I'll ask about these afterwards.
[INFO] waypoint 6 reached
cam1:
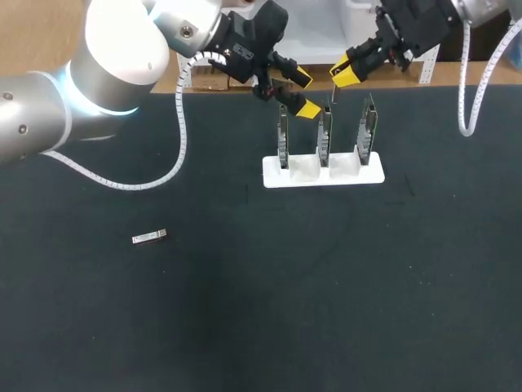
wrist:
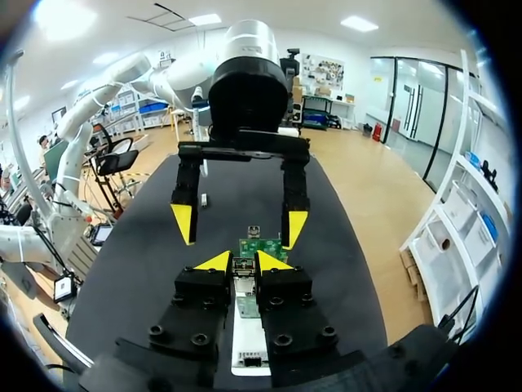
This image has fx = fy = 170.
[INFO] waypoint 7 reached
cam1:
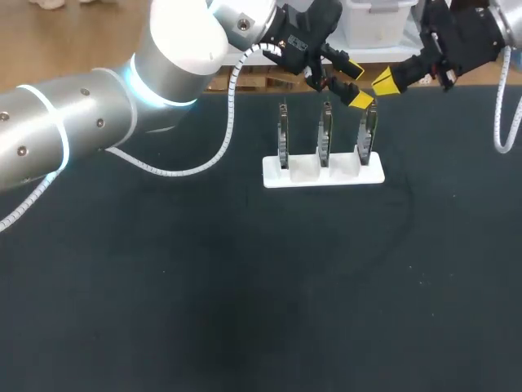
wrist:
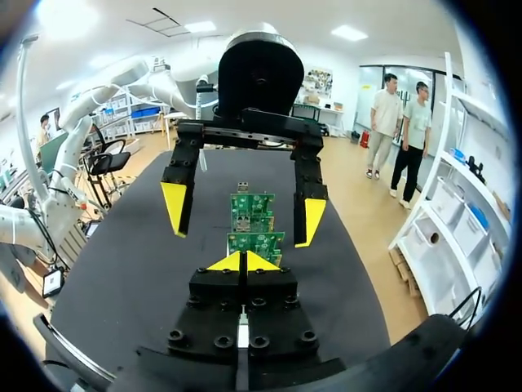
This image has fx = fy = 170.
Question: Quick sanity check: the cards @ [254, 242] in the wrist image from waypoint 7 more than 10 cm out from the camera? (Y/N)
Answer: Y

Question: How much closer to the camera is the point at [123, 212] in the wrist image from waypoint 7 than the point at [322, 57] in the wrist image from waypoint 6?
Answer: 257.2 cm

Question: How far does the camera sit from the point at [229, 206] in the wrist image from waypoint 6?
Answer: 47.0 cm

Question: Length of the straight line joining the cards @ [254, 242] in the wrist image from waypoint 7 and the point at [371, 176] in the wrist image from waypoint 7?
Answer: 275.0 cm

